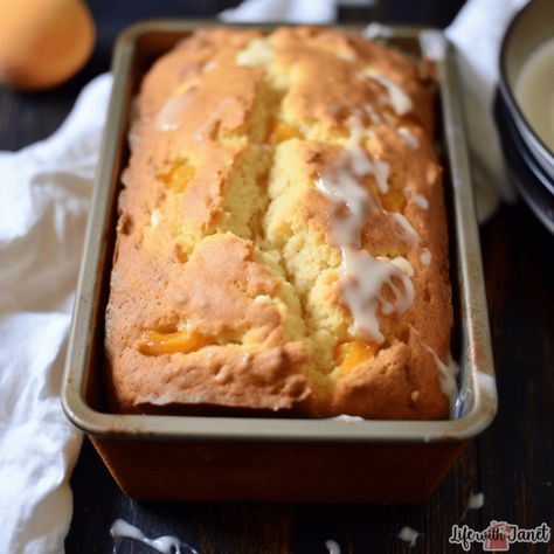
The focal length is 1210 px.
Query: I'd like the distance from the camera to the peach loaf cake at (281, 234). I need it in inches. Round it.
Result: Its depth is about 16 in.
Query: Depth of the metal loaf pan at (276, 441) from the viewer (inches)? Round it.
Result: I'd say 14 in.
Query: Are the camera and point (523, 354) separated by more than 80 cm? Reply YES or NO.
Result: NO
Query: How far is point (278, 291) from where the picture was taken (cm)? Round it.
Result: Estimated at 39 cm.
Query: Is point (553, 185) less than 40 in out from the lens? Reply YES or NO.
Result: YES
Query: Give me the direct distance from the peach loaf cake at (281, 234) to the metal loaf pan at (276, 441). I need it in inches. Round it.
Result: It comes to 3 in.
